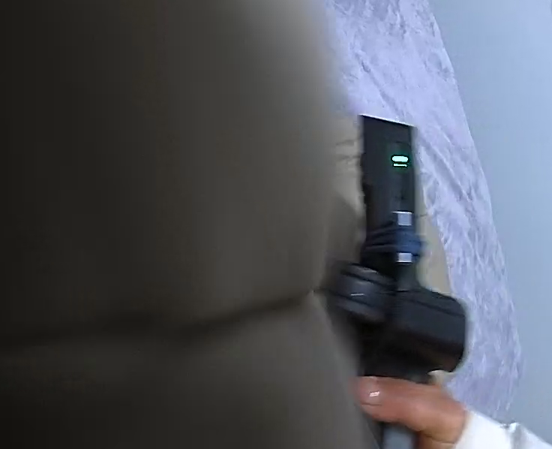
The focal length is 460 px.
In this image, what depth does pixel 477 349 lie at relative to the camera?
0.608 meters

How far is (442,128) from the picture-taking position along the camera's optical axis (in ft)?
2.180

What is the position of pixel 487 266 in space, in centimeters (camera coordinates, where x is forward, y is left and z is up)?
(68.0, -33.8, -6.2)

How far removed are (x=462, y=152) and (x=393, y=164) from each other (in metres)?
0.522

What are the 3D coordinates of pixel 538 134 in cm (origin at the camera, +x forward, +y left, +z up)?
(123.2, -80.5, 28.2)

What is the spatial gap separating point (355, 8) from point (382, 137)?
0.438m

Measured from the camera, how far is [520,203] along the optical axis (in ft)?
4.242

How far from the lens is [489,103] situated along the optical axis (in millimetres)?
1340

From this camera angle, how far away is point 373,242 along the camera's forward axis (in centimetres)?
22.3

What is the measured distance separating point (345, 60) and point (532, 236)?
103.0 cm

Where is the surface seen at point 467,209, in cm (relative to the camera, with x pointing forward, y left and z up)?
(66.3, -29.2, 2.6)

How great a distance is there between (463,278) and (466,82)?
3.328 feet

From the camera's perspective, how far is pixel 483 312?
638mm

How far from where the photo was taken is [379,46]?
0.606 metres

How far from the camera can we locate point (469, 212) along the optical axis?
66.9 cm

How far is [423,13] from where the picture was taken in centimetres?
72.7

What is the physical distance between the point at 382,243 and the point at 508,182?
1.295m
